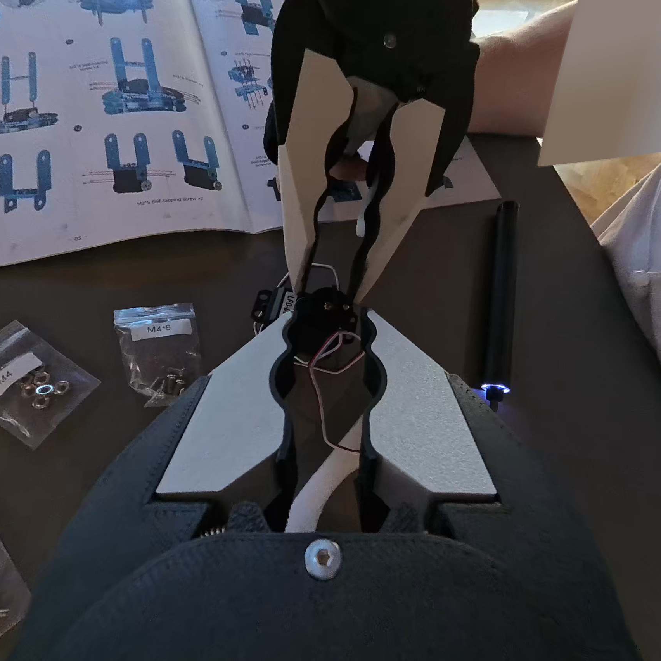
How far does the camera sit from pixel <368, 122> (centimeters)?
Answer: Roughly 17.0 cm from the viewpoint.
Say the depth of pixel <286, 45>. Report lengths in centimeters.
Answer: I'd estimate 13.6 cm.
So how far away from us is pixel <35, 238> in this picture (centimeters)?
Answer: Approximately 18.8 cm.
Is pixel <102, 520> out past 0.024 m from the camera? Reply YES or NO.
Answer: YES
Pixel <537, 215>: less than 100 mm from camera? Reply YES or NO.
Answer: NO
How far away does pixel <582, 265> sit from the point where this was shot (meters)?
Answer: Its depth is about 0.255 m.
